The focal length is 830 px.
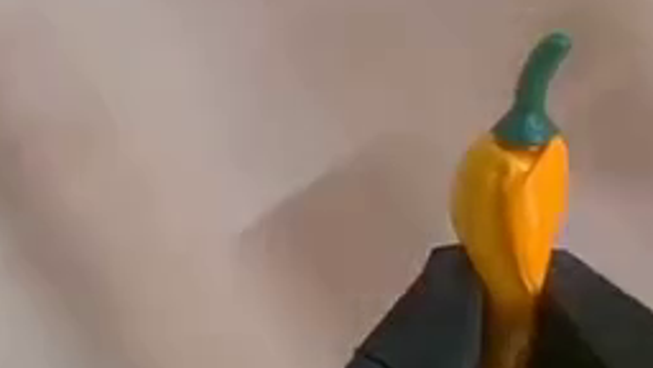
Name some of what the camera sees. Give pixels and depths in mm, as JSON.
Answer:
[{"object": "yellow-orange pepper", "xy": [513, 205], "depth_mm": 100}]

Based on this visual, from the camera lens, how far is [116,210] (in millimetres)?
181

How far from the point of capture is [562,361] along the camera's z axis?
3.27 inches

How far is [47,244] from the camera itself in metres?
0.186

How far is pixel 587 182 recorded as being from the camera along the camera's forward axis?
158 millimetres

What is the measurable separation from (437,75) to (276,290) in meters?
0.057

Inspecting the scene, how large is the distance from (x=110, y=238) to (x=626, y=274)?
0.108 m

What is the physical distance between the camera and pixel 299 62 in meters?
0.164

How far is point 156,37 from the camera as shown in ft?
0.555

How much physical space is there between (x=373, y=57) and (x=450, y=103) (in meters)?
0.017

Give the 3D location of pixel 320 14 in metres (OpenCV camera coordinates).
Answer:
(-0.001, -0.033, 0.161)

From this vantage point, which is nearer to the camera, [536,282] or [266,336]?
[536,282]

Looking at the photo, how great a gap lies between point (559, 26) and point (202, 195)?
0.263 feet

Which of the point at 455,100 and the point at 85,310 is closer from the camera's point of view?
the point at 455,100

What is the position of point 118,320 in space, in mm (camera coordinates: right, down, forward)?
(-44, 29, 188)

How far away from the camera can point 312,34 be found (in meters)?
0.162

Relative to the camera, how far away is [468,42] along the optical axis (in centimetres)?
15.6

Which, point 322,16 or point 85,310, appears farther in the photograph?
point 85,310
